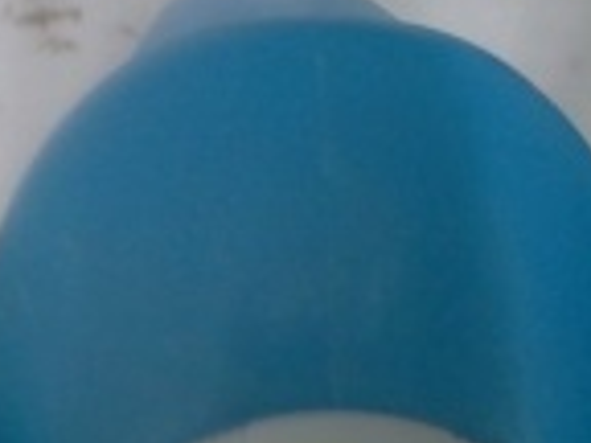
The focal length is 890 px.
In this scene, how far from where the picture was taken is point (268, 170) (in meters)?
0.072

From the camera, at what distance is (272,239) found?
0.070 metres

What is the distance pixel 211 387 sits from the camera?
6.7 centimetres

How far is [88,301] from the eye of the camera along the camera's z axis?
70mm

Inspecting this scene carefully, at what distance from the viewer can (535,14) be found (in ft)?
1.091

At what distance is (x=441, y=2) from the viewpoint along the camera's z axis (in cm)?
33.0

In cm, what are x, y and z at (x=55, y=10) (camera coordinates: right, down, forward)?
(-9.0, -7.9, 32.4)

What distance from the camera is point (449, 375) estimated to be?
0.069 meters

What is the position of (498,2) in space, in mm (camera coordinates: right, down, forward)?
(71, -79, 331)

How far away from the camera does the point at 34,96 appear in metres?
0.332

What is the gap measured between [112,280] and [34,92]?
281 millimetres

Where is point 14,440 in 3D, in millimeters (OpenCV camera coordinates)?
(-23, 18, 70)

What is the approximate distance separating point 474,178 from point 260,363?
2.3 centimetres

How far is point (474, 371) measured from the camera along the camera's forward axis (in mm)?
70
